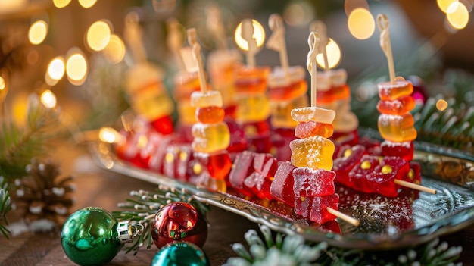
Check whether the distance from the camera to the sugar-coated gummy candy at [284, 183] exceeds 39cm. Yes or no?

yes

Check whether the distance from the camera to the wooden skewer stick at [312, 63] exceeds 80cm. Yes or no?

no

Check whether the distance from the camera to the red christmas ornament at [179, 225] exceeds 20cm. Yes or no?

yes

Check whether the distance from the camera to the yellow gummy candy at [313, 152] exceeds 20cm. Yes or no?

yes

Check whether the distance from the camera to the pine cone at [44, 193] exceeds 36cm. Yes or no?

yes

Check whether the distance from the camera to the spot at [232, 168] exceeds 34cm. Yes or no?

yes

